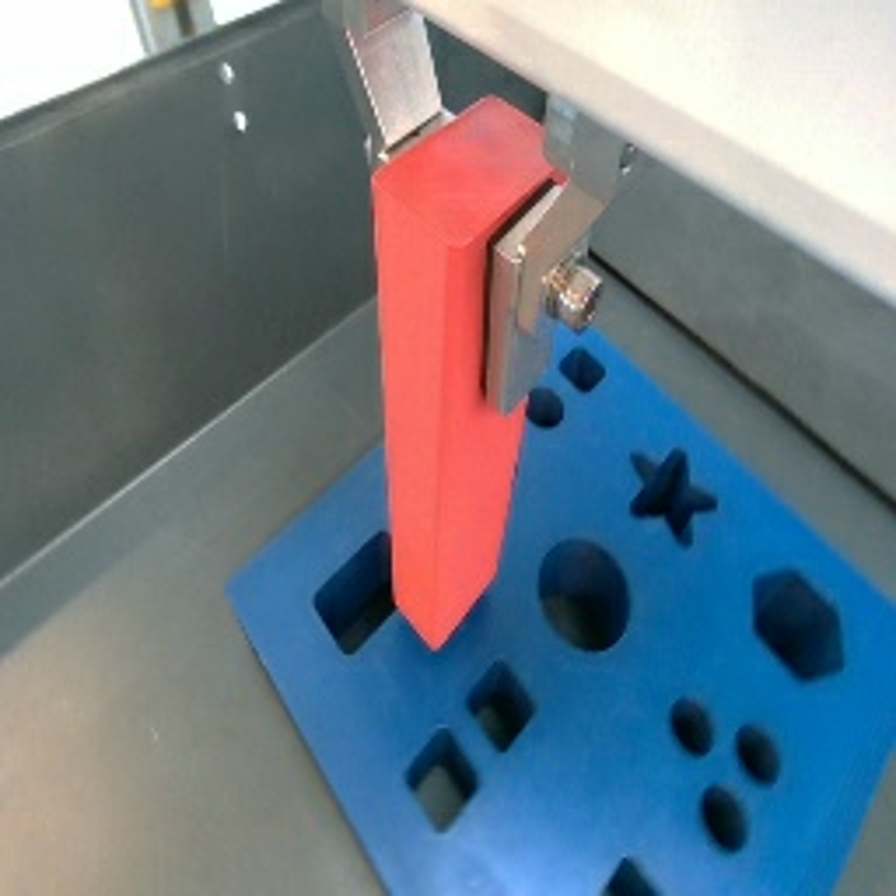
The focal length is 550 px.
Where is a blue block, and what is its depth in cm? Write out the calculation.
Position in the image: (666, 684)
Opposite edges: (352, 823), (814, 540)
Span in the image = sqrt((814 - 352)**2 + (823 - 540)**2) = 542 px
True span ~ 23.5 cm
Depth = focal length * true span / span in the image = 550 * 23.5 / 542 = 23.8 cm
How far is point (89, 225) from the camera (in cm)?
26.9
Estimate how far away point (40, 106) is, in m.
0.25
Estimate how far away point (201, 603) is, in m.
0.29
